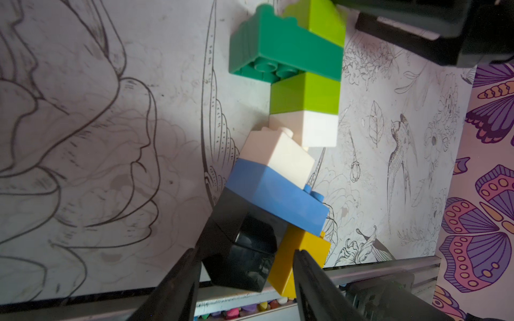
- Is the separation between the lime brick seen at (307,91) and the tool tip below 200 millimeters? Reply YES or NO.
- YES
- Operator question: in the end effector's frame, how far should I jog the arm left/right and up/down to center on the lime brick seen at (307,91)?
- right: 33 millimeters / up: 73 millimeters
